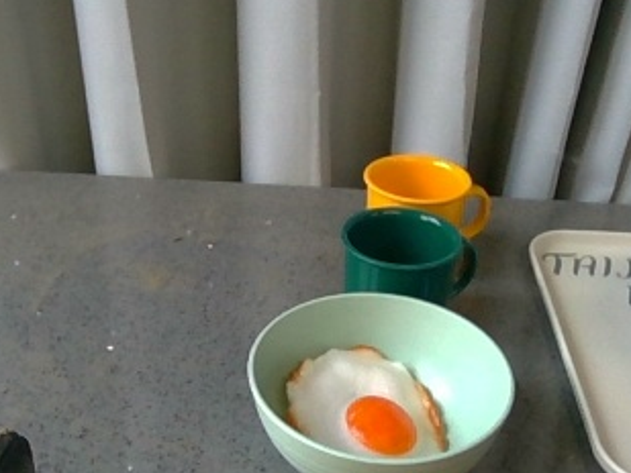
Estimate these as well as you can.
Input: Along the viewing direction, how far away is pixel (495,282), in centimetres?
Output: 57.3 cm
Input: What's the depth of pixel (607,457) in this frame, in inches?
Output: 16.1 in
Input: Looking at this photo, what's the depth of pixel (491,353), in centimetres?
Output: 41.3 cm
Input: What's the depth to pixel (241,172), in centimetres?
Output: 73.3 cm
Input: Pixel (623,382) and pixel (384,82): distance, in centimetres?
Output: 32.0 cm
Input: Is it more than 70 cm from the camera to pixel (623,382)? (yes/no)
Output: no
